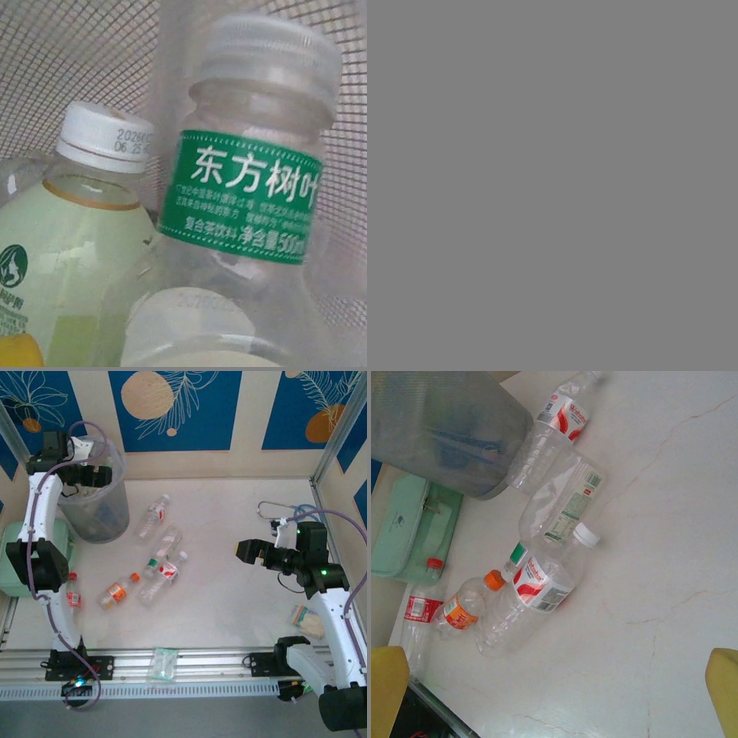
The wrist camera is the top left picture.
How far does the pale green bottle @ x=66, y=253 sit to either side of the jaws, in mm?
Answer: left: 55 mm
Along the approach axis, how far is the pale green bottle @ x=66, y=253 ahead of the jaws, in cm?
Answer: 4.3 cm
